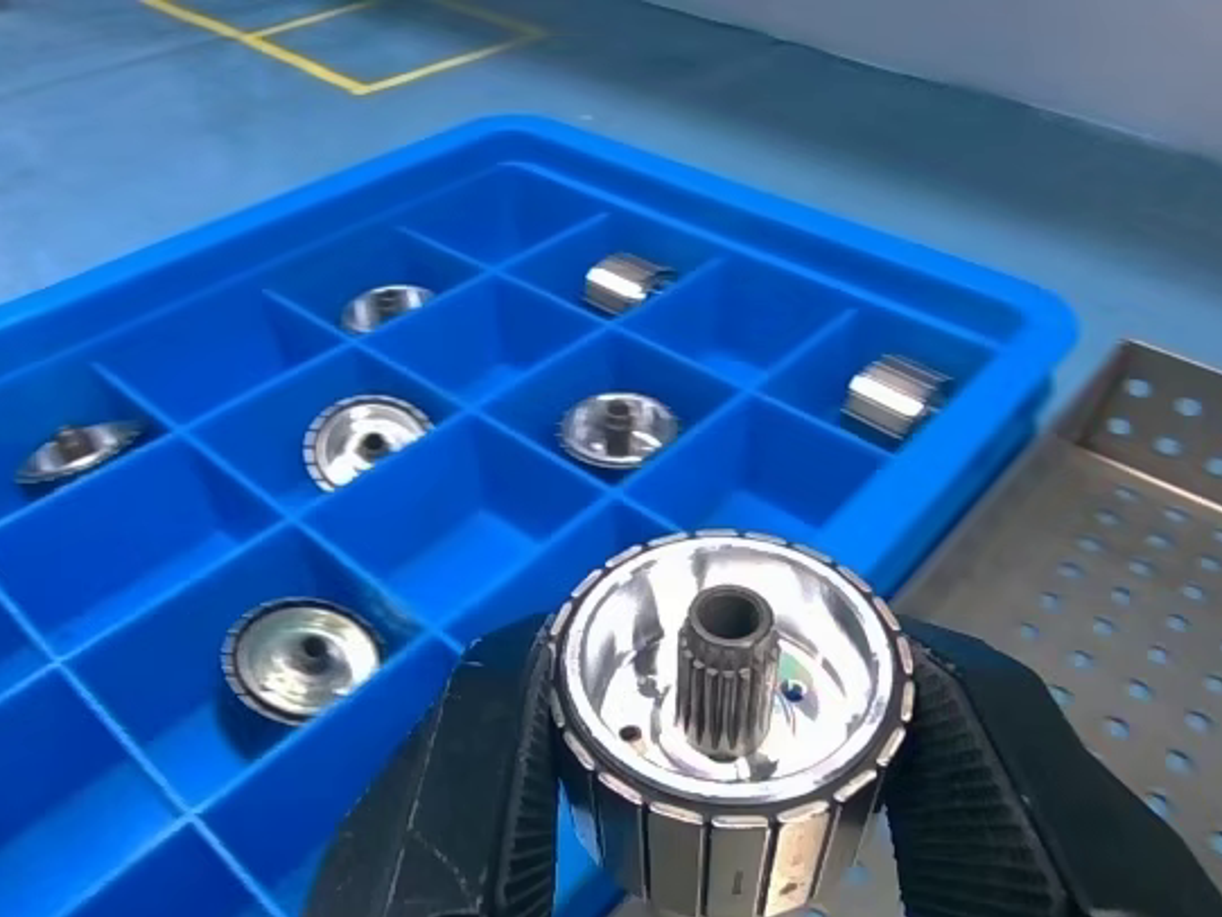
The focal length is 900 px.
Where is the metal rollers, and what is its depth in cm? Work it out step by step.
Position in the image: (728, 680)
Endpoints: (730, 531), (730, 915)
Span in pixels = 915 − 531 = 384 px
Actual span ≈ 3.8 cm
Distance = focal length × actual span ÷ span in pixels = 900 × 3.8 ÷ 384 = 8.9 cm
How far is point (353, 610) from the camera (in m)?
0.223
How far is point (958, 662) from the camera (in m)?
0.079
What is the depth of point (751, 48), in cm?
65.5
